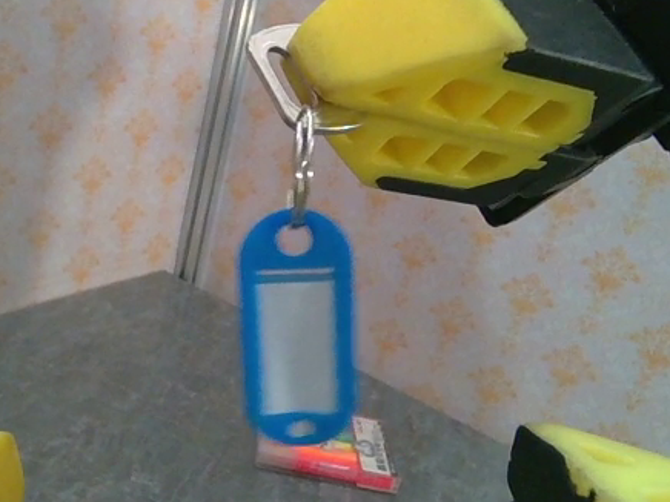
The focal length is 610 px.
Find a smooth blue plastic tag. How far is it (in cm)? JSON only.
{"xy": [295, 297], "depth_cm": 11.3}
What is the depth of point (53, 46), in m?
0.658
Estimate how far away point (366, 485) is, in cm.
55.8
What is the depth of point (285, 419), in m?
0.114
